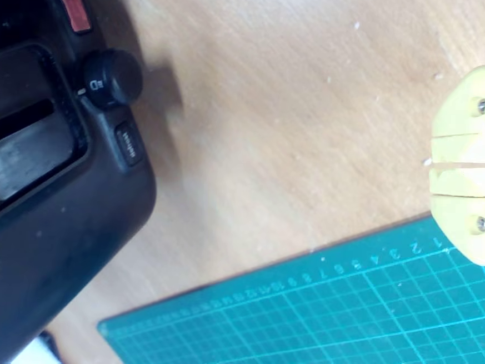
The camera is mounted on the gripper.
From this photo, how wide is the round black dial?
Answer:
3.4cm
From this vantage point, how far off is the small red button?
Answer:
22.7cm
